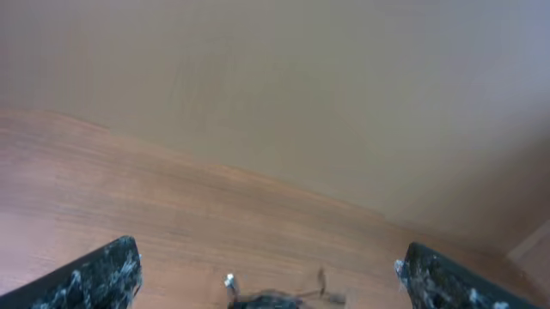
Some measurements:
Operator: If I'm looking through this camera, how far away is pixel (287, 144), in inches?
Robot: about 25.2 in
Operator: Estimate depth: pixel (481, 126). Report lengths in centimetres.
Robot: about 65.0 cm
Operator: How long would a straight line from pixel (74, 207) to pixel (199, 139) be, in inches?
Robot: about 10.8 in
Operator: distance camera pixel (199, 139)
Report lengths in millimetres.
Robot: about 619 mm
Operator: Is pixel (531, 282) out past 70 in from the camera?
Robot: no
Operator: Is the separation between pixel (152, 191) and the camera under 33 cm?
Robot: no
